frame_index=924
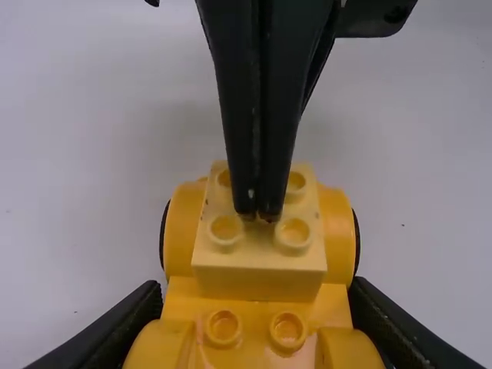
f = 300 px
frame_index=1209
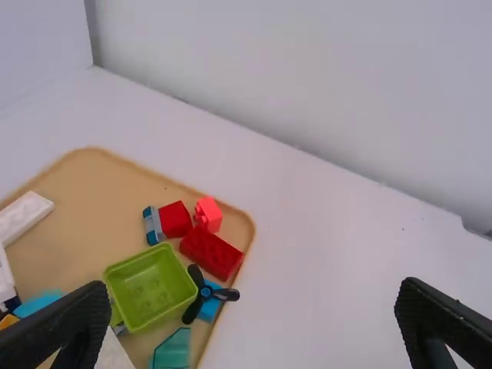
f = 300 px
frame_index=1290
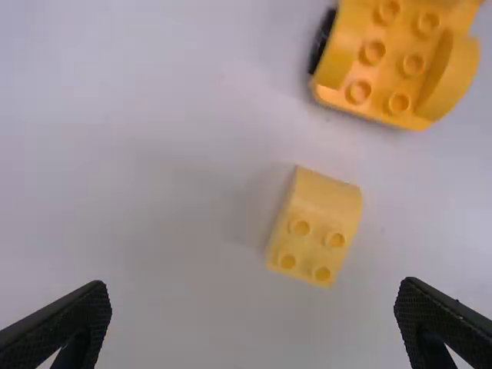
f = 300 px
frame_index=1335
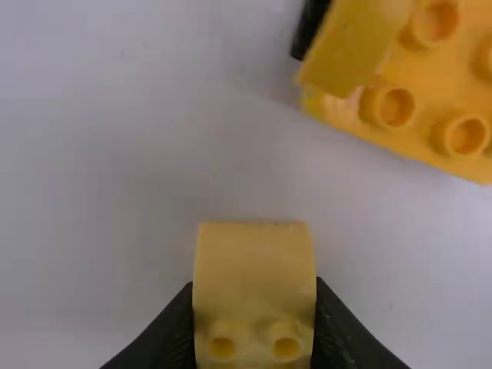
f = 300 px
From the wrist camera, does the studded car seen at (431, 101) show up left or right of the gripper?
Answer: Right
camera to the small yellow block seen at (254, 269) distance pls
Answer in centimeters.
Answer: ~7.6 cm
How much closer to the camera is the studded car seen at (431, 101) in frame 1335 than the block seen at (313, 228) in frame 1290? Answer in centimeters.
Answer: 7.5 cm
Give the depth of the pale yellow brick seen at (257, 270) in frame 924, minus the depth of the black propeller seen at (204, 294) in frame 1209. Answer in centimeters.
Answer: -22.1 cm
